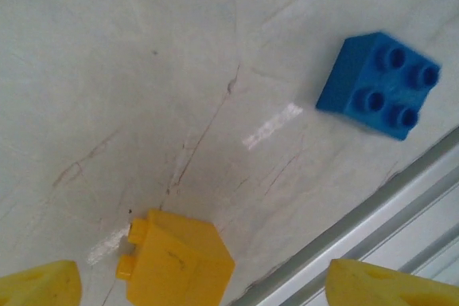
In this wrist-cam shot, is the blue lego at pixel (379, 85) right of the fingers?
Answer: yes
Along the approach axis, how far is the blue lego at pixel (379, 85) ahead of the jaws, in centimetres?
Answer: Estimated 5 centimetres.
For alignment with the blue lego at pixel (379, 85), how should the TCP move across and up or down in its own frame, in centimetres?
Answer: Move 7 centimetres right and 5 centimetres up.
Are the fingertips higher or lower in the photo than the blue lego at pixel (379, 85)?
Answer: The fingertips are lower in the photo.
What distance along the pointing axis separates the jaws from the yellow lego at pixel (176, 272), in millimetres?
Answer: Approx. 10 millimetres.
